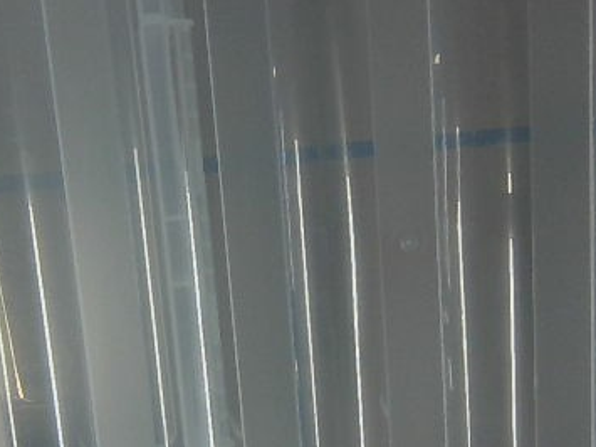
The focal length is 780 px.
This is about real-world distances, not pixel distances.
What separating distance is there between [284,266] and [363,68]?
5.26 inches

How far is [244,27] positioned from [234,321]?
0.606 ft

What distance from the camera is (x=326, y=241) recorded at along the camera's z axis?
1.647 feet

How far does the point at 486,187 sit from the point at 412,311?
93mm

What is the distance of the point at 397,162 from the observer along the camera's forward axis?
497mm

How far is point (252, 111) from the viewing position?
489 millimetres

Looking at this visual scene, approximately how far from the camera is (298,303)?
507mm

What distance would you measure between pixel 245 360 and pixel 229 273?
60mm

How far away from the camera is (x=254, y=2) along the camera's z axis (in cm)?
48.1

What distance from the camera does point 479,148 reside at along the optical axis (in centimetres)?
49.7

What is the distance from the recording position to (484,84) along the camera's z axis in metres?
0.492

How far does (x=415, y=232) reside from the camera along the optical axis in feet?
1.651

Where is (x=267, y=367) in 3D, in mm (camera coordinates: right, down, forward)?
(-20, 95, 512)

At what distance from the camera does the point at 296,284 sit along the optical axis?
1.657ft

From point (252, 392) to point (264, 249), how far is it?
0.317 feet

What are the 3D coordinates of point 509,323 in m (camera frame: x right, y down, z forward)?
(0.140, 0.066, 0.513)

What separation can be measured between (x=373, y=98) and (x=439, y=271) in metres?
0.119

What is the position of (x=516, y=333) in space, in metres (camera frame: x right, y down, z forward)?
(0.145, 0.073, 0.514)
